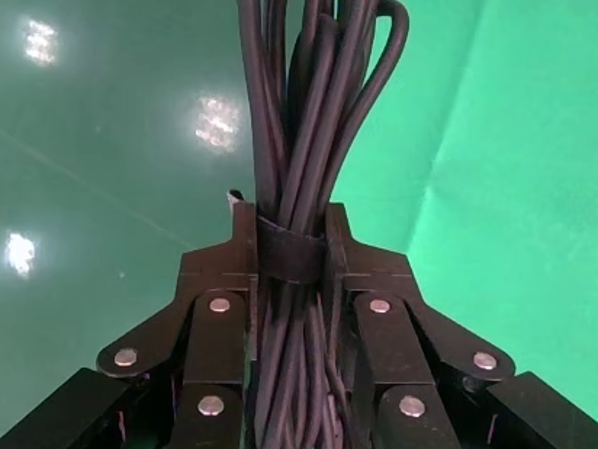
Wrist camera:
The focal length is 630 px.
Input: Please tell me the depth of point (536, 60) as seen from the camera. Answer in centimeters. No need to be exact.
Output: 35 centimeters.
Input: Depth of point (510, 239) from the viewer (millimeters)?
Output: I'd say 385 millimeters.
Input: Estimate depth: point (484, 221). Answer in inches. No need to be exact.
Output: I'd estimate 15 inches.
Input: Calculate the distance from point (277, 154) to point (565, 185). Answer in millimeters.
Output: They're about 258 millimeters apart.
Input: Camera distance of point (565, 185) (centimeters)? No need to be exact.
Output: Its depth is about 36 centimeters.
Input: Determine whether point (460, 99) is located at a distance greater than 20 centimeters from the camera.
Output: yes
